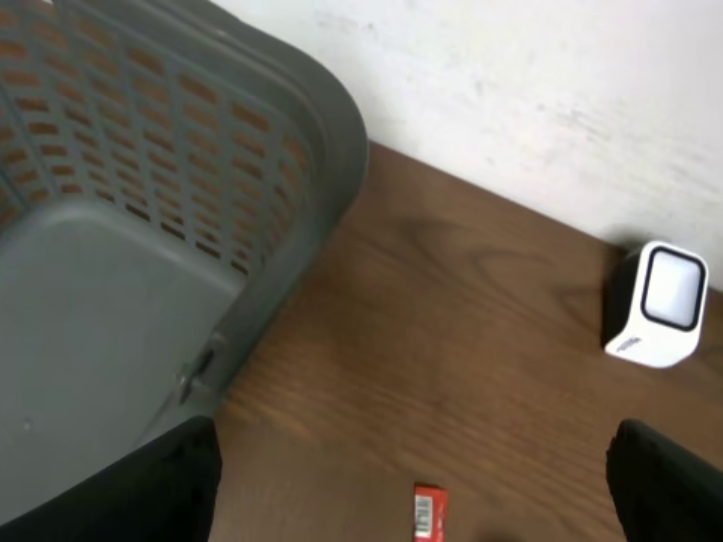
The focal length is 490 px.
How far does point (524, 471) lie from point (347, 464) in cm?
17.6

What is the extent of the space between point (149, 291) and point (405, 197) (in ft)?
0.960

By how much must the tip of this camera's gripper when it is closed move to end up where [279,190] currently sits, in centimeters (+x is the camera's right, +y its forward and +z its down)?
(-6.6, 26.0, -9.1)

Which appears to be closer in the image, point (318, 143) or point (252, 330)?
point (252, 330)

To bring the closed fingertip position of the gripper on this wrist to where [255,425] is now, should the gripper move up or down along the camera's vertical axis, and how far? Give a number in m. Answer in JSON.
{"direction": "down", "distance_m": 0.104}

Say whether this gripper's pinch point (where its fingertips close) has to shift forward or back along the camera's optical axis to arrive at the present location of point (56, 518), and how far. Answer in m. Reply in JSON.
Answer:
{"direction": "back", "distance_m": 0.033}

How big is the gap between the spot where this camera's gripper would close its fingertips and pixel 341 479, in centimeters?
37.6

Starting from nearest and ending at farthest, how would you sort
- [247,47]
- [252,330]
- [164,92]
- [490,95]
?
[252,330], [247,47], [164,92], [490,95]

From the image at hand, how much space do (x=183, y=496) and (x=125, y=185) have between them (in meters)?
0.436

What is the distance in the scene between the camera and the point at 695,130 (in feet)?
1.454

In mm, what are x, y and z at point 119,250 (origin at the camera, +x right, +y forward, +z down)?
(-234, 501, -20)

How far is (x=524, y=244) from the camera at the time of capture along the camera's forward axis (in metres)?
0.587

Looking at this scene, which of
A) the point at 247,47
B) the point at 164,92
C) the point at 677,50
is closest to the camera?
the point at 247,47

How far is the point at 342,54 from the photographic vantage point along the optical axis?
1.730 feet

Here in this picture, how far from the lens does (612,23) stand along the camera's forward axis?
1.289 ft

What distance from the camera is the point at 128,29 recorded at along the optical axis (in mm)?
299

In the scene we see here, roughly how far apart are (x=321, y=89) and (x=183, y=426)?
0.227 metres

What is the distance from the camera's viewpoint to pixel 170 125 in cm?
36.0

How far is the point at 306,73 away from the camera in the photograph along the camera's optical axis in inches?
10.87

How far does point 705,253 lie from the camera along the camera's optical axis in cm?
56.9

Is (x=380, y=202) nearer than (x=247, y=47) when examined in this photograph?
No

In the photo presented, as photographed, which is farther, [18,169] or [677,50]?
[18,169]

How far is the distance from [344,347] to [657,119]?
0.381 meters

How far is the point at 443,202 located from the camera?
592mm

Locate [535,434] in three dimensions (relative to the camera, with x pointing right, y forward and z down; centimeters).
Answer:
(17.9, 48.5, 16.8)

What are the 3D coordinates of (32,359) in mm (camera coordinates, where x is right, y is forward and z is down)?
(-279, 445, 75)

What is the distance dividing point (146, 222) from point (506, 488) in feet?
1.428
